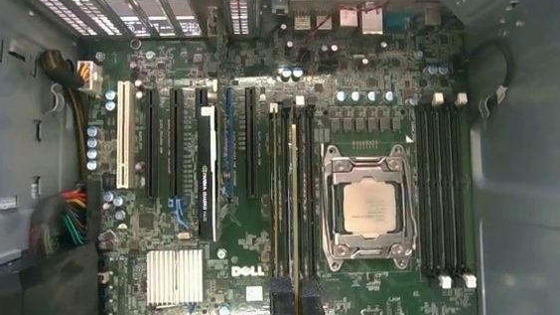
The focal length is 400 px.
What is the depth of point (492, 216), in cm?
30.8
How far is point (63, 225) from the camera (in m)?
0.28
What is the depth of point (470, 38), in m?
0.33
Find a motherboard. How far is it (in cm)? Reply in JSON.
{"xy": [204, 207], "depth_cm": 25.5}
